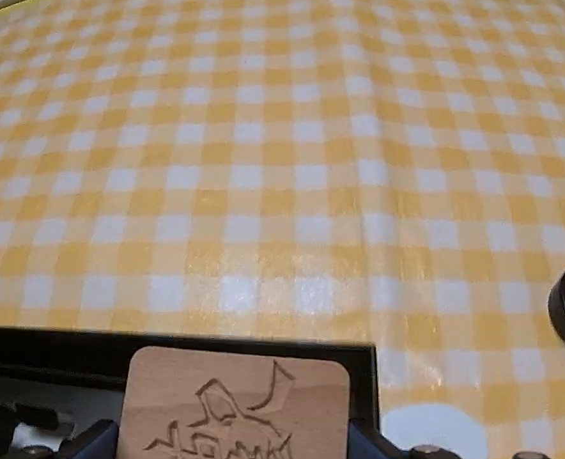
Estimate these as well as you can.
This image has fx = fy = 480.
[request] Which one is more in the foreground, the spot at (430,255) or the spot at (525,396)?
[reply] spot at (525,396)
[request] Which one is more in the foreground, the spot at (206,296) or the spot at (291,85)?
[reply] spot at (206,296)
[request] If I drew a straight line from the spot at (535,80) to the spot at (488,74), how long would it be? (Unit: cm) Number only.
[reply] 4.4
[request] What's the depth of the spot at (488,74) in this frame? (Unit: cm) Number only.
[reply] 34.7
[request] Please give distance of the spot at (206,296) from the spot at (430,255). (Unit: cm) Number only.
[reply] 12.5
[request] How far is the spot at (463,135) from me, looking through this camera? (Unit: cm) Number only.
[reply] 30.8
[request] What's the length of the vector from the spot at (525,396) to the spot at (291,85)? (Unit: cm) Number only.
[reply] 25.1
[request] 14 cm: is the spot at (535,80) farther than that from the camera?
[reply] Yes.
